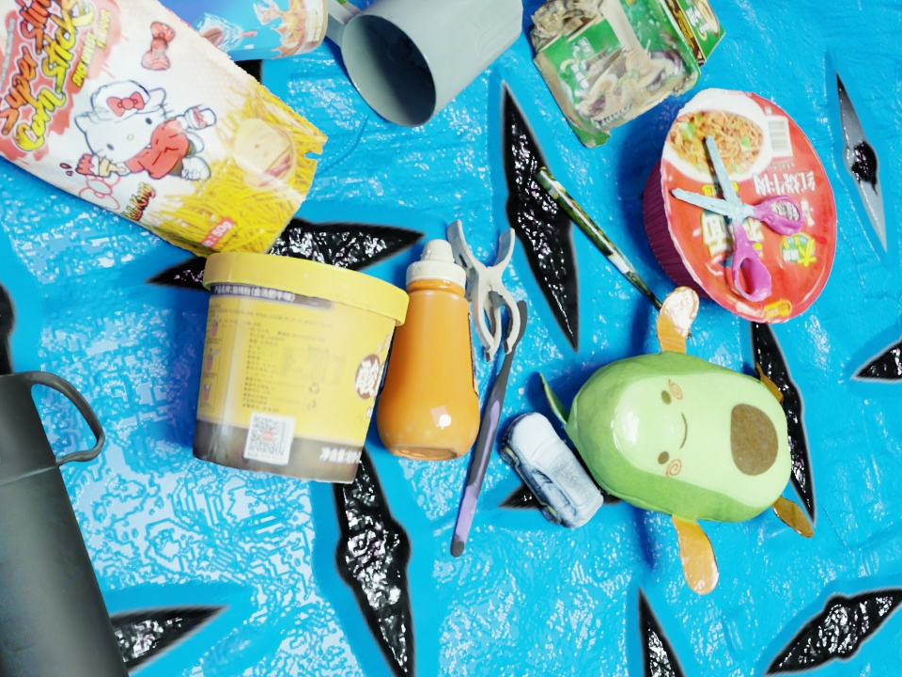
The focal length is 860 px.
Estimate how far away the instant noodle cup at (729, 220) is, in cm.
71.0
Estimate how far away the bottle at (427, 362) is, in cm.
57.2
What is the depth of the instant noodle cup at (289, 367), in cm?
49.7
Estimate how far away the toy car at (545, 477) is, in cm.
61.4
